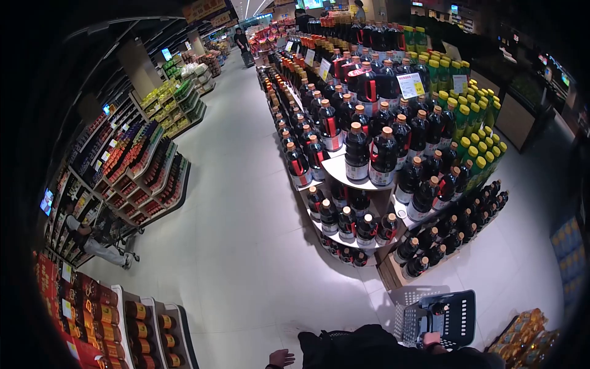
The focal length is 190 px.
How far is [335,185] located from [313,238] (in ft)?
2.79

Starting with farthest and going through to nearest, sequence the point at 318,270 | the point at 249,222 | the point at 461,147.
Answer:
the point at 249,222 > the point at 318,270 > the point at 461,147

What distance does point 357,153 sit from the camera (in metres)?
0.68

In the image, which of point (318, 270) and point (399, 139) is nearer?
point (399, 139)

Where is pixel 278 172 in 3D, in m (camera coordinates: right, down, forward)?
(-0.336, -0.188, 2.017)

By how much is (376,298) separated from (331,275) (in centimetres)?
42.5

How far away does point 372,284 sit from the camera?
1329mm

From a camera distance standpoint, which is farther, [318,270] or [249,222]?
[249,222]

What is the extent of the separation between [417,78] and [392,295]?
147.8 centimetres

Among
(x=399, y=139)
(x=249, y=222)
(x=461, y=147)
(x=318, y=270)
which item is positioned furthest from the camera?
(x=249, y=222)

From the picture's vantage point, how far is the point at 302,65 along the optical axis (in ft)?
3.75

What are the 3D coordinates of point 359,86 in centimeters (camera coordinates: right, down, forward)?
(20.3, -41.9, 66.3)

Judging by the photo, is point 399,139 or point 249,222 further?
point 249,222

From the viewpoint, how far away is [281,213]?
181.6cm

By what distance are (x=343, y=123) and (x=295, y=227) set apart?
116.1 cm

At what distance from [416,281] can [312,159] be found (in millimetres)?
1261

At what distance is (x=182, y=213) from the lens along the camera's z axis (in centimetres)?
205.0

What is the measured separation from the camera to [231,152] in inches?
93.34

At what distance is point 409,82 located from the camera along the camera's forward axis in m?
0.62

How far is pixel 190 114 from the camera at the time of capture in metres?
3.05

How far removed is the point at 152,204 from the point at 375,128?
8.554ft

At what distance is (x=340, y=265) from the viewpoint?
4.716 feet

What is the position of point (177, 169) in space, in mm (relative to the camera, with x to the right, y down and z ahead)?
(-1837, -285, 2160)
